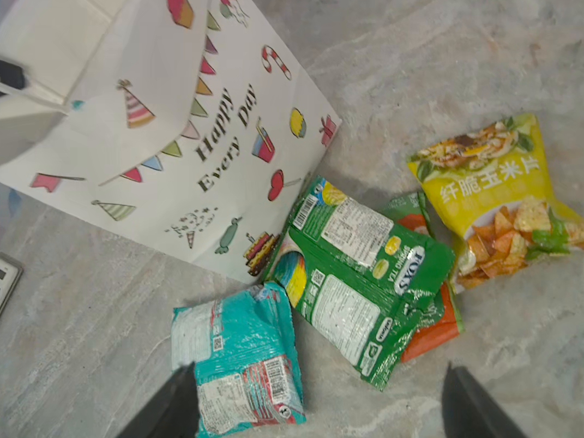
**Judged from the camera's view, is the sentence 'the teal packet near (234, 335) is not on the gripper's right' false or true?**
true

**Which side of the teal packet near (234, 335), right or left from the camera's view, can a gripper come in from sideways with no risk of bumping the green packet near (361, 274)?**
left

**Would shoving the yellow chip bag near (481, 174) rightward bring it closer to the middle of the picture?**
no

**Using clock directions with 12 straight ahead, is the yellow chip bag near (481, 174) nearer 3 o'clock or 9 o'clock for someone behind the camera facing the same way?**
3 o'clock

